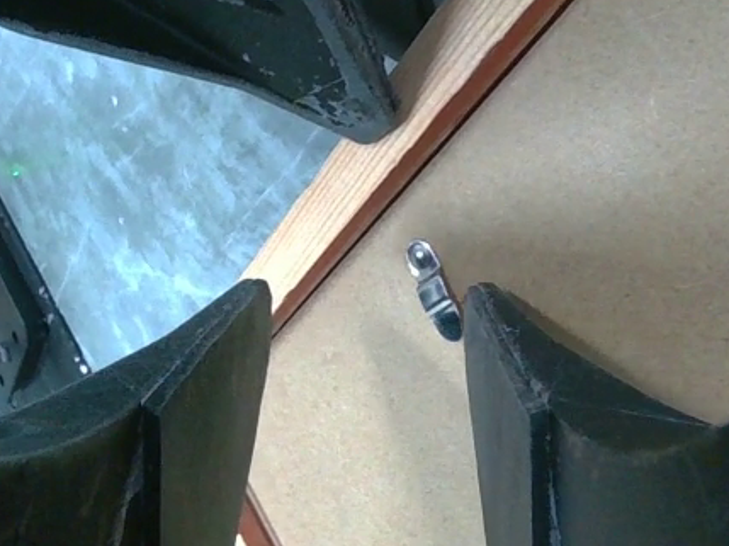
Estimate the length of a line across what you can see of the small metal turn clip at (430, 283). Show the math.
Physical size ≈ 2.3 cm
Edge pixels: (414, 243), (455, 341)
Size in pixels = sqrt((455 - 414)^2 + (341 - 243)^2) = 106 px
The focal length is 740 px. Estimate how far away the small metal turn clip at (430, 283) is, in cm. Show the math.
Distance from the camera = focal length * physical size / size in pixels = 740 * 2.3 / 106 = 16.1 cm
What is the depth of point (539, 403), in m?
0.083
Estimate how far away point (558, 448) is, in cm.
6.9
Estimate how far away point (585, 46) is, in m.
0.130
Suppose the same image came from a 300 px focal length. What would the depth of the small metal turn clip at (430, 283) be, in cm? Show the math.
Distance from the camera = focal length * physical size / size in pixels = 300 * 2.3 / 106 = 6.5 cm
